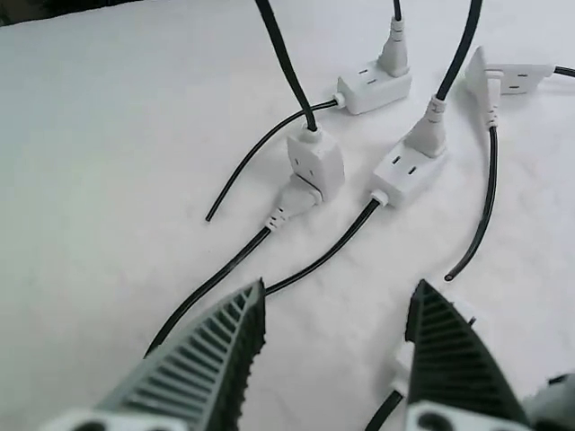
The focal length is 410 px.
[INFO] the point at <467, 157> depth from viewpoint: 9.3 inches
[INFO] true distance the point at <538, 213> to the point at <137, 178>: 8.9 inches
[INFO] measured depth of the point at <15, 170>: 9.9 inches
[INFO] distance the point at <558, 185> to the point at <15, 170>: 12.5 inches
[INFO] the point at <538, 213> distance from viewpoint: 8.7 inches
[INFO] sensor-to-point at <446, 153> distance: 9.1 inches
